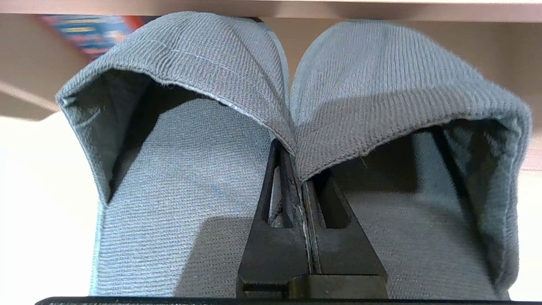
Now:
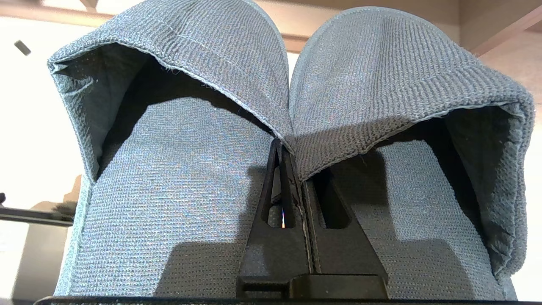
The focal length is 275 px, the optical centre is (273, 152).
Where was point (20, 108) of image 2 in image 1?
[26, 222]
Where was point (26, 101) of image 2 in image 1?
[33, 213]
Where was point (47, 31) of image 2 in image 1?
[52, 138]
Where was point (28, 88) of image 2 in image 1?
[34, 200]
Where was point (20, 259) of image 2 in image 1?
out of view
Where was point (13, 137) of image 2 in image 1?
[20, 254]
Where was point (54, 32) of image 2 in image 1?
[59, 138]
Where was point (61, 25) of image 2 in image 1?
[65, 131]
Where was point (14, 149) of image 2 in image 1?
[21, 267]
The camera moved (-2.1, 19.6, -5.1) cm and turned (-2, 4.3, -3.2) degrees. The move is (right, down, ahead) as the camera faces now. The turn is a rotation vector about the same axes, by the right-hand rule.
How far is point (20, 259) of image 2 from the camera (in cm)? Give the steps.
In image 1: out of view, so can't triangulate
Depth by eye ≈ 32.4 cm
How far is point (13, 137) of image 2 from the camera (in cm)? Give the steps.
In image 1: (20, 254)
Lens distortion: small
Without the rotation = (20, 254) rotated by (2, -4.3, 3.2) degrees = (-23, 235)
Parallax in y = 235 − 137 = 98 px
Pixels from centre = 235 − 152 = 83 px
Depth = (focal length × move down − pixels from centre × move ahead) / parallax = (275 × 19.6 − 83 × (-5.1)) / 98 = (5390 − (-423.3)) / 98 = 5813.3 / 98 = 59.3 cm
